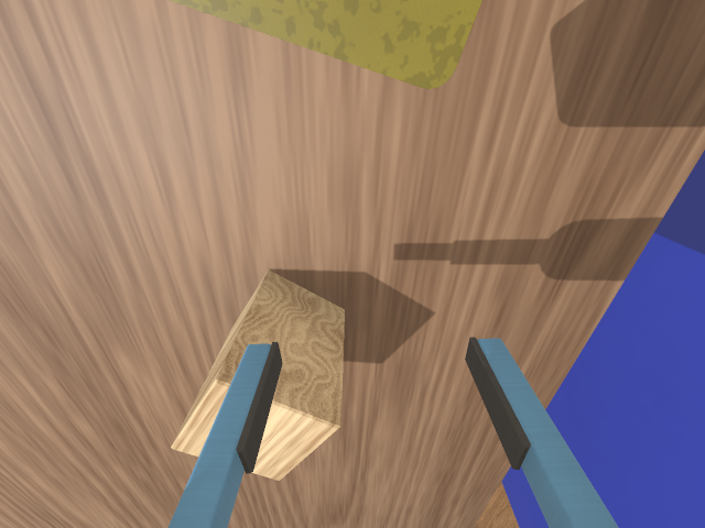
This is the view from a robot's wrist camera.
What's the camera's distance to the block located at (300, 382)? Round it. 5 in.
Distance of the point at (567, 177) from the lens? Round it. 6 in.
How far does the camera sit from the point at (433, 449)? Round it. 11 in.
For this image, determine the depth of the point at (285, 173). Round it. 6 in.
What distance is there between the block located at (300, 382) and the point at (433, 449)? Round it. 9 in.
